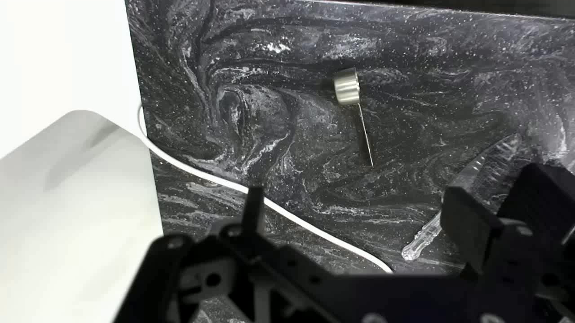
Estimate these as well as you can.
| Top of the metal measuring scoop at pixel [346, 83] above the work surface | 3.7 cm. |
